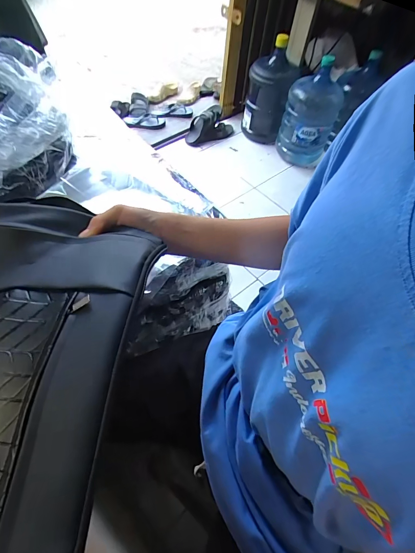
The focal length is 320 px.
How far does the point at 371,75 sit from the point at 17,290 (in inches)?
71.33

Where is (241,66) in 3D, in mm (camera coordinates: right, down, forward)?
(187, -1137, 1717)

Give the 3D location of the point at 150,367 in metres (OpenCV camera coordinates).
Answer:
(-0.098, 0.156, 0.543)

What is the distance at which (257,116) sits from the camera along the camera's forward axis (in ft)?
5.78

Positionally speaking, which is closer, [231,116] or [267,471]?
[267,471]

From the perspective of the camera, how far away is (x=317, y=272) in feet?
0.74

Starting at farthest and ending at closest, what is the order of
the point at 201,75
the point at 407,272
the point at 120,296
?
the point at 201,75 > the point at 120,296 > the point at 407,272

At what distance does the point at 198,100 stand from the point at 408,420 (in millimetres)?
2176

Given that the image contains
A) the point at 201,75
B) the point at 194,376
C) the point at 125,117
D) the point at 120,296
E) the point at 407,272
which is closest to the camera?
the point at 407,272

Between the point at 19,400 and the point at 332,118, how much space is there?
1.75 m

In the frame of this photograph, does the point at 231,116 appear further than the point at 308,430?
Yes

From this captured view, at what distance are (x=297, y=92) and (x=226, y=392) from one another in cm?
155.6

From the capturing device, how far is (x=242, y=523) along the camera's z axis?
0.37 meters

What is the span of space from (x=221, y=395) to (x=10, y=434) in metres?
0.27

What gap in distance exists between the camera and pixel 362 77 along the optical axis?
1498 mm

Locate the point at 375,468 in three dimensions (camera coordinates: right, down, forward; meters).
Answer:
(0.099, 0.113, 0.186)

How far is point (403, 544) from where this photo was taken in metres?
0.18

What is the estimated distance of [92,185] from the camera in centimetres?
69.3

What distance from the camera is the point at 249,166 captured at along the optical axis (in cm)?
167.7

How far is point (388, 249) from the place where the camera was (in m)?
0.18

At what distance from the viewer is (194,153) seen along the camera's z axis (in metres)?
1.75

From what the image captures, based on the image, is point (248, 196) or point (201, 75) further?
point (201, 75)

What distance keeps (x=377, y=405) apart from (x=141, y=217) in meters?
0.32
